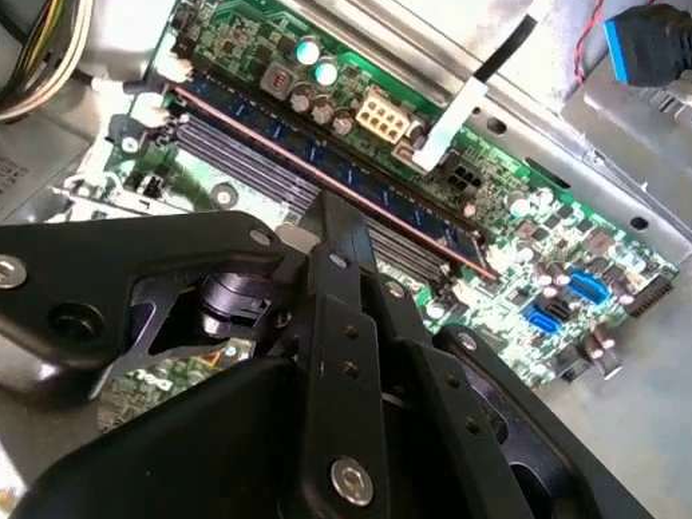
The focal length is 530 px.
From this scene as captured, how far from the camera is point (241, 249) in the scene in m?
0.105

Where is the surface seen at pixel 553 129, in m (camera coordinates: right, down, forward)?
(0.086, -0.055, 0.223)

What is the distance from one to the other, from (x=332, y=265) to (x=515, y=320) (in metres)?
0.171

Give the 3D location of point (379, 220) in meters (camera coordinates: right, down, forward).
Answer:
(0.014, -0.017, 0.224)

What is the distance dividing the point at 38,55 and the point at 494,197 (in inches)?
7.41

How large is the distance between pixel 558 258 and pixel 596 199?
0.030m

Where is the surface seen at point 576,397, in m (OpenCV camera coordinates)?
(0.114, 0.069, 0.271)

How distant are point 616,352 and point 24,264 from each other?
0.857 ft

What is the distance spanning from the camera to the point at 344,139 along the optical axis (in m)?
0.209

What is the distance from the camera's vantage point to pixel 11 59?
0.653 ft

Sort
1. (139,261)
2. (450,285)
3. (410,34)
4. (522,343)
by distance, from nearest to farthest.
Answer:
(139,261), (410,34), (450,285), (522,343)

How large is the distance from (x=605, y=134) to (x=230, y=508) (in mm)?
177

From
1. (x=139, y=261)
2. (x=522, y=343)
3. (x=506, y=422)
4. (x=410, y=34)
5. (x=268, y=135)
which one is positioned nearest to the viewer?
(x=139, y=261)

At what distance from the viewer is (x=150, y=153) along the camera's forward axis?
0.212 metres

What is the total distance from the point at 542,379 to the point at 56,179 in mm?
249

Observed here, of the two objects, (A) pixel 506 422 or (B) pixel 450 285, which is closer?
(A) pixel 506 422

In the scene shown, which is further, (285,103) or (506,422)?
(285,103)

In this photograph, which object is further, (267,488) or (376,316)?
(376,316)

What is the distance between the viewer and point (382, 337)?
0.359 ft

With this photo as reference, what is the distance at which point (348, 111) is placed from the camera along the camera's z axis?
0.654 ft

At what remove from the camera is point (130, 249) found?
0.086 m

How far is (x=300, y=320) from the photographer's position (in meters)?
0.098

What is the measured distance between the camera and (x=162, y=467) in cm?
6.1
